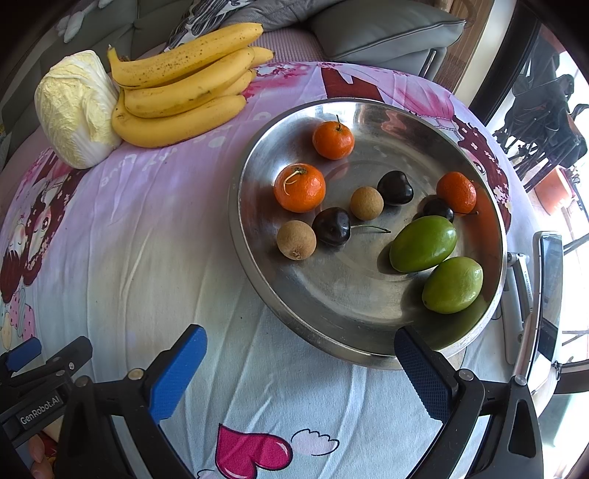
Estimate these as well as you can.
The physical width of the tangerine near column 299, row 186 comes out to 4 centimeters.
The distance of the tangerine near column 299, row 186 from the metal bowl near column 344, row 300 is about 9 centimeters.
